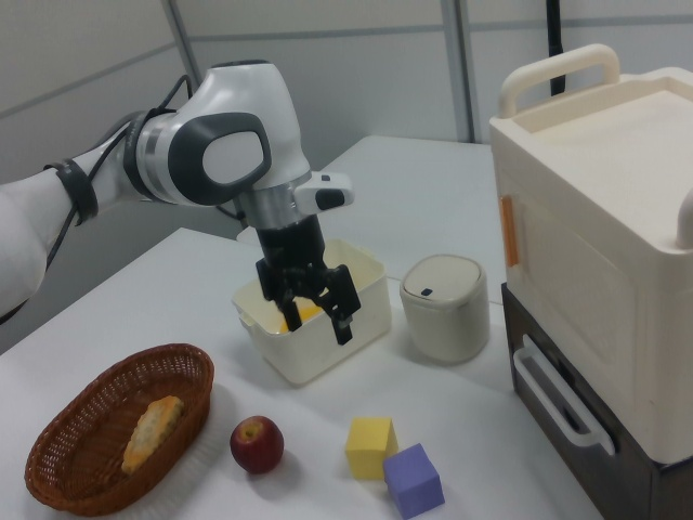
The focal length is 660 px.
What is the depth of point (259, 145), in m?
0.669
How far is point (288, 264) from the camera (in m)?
0.761
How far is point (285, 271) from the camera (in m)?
0.807
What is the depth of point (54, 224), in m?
0.645
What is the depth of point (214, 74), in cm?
67.4
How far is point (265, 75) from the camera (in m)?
0.682
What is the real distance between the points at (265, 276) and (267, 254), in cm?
8.0
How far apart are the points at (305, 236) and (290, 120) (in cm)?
13.2
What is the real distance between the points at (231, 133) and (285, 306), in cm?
28.2
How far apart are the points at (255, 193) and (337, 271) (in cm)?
13.0
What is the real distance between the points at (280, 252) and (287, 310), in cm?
12.4
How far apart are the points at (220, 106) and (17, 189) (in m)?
0.203
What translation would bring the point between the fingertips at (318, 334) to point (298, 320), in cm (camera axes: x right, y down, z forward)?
-2.9, -1.5, 3.0
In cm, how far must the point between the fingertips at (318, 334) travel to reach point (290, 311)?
5.0
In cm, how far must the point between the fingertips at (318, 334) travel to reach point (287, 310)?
5.3
